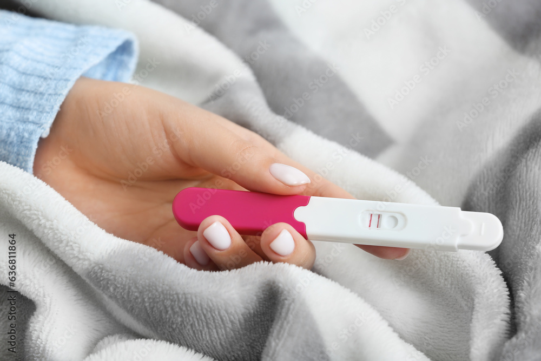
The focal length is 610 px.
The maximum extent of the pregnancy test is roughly 125 mm.
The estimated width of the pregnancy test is 15 mm.
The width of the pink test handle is 16 mm.
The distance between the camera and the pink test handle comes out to 243 mm.
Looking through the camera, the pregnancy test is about 230 mm away.
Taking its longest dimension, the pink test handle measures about 53 mm.
